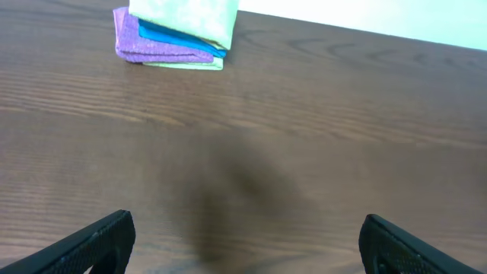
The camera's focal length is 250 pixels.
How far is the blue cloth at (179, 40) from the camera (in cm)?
38.6
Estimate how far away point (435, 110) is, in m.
0.502
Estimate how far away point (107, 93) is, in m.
0.382
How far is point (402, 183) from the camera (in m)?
0.388
